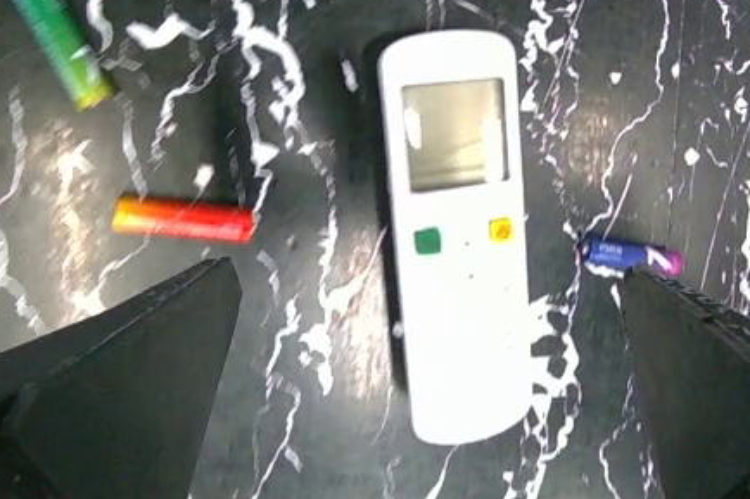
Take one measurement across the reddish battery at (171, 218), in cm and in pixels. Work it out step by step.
Physical span ~ 4.2 cm
Opposite edges: (115, 213), (252, 226)
Span in the image = sqrt((252 - 115)**2 + (226 - 213)**2) = 138 px
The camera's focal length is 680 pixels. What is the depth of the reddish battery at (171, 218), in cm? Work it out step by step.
Distance from the camera = focal length * physical span / span in the image = 680 * 4.2 / 138 = 20.7 cm
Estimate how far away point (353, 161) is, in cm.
23.7
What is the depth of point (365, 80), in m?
0.233
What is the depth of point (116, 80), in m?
0.212
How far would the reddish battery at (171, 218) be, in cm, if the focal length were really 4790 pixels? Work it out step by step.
Distance from the camera = focal length * physical span / span in the image = 4790 * 4.2 / 138 = 145.8 cm
